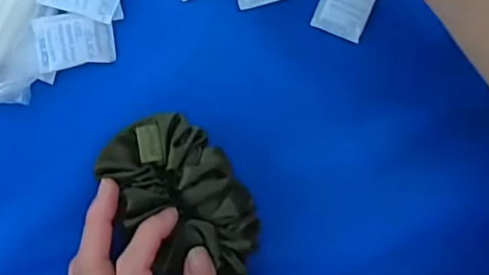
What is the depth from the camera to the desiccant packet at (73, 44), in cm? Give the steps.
Opposite edges: (35, 47), (114, 33)
Real size across the view ≈ 4.8 cm
Apparent size = √((114 − 35)² + (47 − 33)²) = 80 px
Focal length ≈ 580 px
Distance from the camera = focal length × real size / apparent size = 580 × 4.8 / 80 = 34.8 cm
